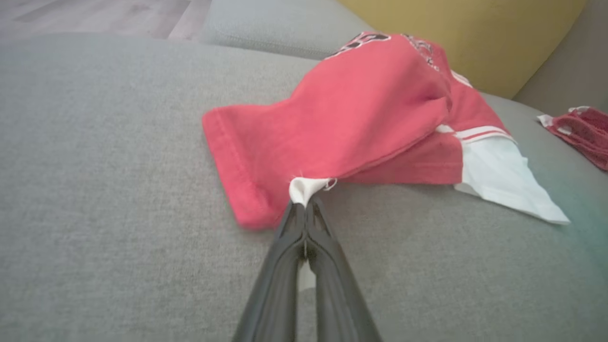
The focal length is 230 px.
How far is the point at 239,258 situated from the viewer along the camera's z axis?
129 mm

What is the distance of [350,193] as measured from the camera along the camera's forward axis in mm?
175

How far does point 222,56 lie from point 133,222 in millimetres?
251

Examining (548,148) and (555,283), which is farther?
(548,148)

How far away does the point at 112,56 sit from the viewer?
244mm

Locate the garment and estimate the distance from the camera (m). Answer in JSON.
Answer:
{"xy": [351, 124], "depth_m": 0.148}

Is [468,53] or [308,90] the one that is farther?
[468,53]

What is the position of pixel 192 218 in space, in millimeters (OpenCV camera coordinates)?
(-66, 22, 137)

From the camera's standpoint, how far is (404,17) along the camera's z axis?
2.377ft

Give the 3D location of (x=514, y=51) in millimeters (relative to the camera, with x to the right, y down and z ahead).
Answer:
(530, -329, 555)

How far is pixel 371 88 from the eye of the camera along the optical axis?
16.5cm

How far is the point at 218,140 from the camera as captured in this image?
0.547ft

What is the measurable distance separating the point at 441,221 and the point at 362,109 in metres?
0.107

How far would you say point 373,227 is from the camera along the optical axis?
0.161 metres

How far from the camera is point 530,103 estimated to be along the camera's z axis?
660 mm

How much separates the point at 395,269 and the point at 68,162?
0.723ft

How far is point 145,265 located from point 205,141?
0.096 m
